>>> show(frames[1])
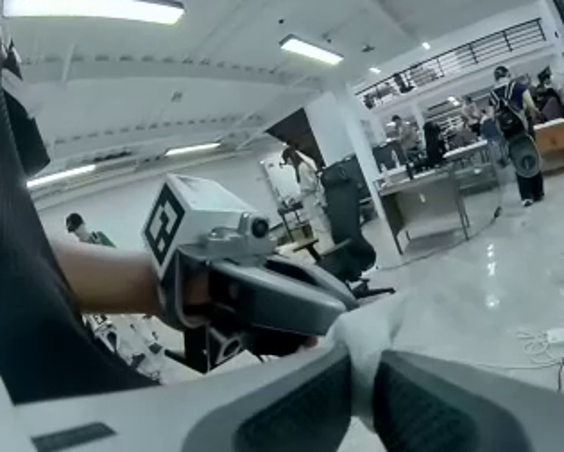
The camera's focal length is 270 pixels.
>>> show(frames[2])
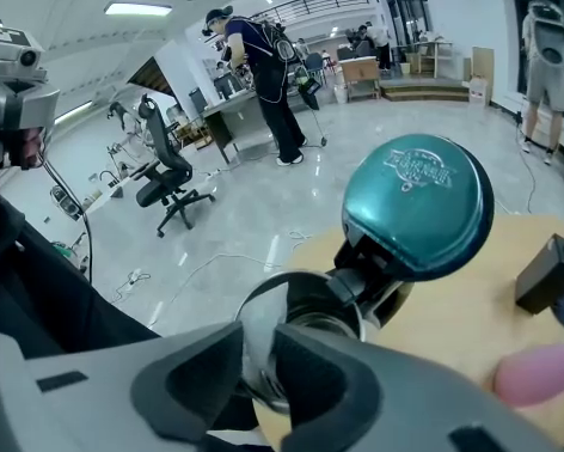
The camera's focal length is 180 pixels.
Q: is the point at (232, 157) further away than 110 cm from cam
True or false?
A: true
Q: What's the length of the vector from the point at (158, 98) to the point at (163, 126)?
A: 429 cm
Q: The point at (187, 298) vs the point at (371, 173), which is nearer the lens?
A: the point at (371, 173)
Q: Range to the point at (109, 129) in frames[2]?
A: 259 cm
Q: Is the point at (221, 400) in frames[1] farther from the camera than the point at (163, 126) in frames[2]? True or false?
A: false
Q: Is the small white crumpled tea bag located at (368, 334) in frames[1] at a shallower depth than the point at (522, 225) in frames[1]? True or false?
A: true
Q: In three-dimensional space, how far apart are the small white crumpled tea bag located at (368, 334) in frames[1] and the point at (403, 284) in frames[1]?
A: 228 cm
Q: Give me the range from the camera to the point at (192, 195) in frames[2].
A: 189 cm
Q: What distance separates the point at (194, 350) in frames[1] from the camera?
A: 21 cm
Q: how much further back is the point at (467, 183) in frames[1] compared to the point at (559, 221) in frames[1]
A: 199 cm
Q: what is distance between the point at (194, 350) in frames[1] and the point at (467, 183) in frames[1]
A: 453 cm
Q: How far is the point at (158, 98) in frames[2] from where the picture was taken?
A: 367 cm
